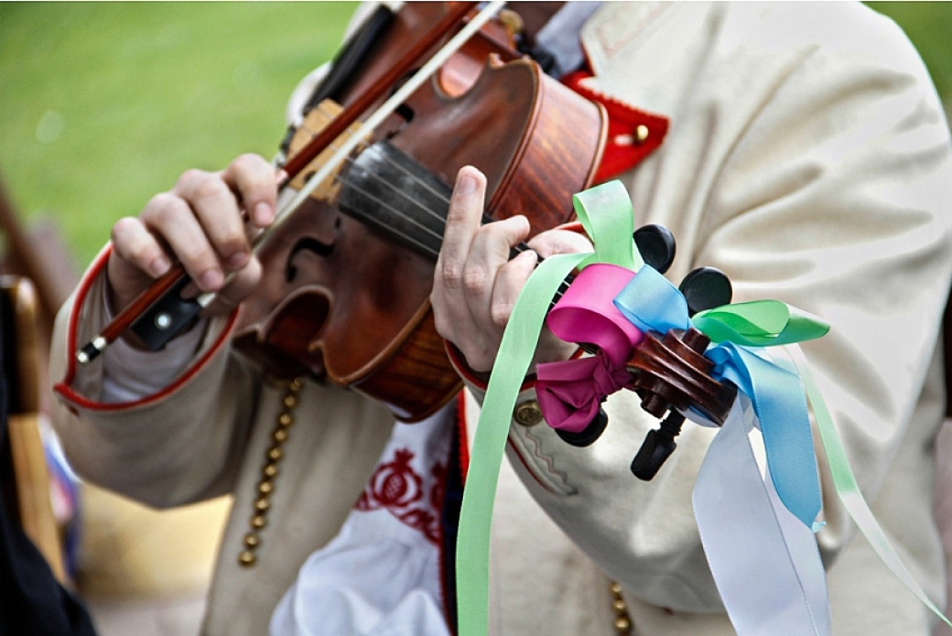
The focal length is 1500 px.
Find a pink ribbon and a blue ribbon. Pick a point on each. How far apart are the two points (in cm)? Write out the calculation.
Pink ribbon: at (593, 328), depth ≈ 71.4 cm
Blue ribbon: at (749, 380), depth ≈ 69.6 cm
Offset in the image plane ≈ 7.5 cm
Depth offset = 71.4 − 69.6 = 1.8 cm
Distance = √(offset in the image plane² + depth offset²) = √(7.5² + 1.8²) = 7.7 cm
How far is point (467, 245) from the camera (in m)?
0.831
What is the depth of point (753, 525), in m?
0.722
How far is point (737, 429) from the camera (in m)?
0.716
